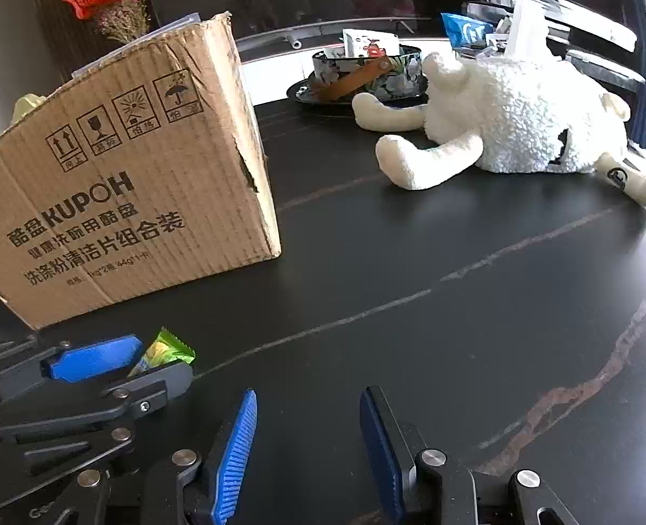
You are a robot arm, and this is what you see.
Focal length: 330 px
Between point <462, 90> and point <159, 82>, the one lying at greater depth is point <462, 90>.
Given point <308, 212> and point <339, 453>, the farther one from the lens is point <308, 212>.
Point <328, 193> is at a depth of 26.3 centimeters.
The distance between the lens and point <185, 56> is 11.7 centimeters.
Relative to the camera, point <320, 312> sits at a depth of 18.1 centimeters.
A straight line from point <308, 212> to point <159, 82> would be 14.8 centimeters long.
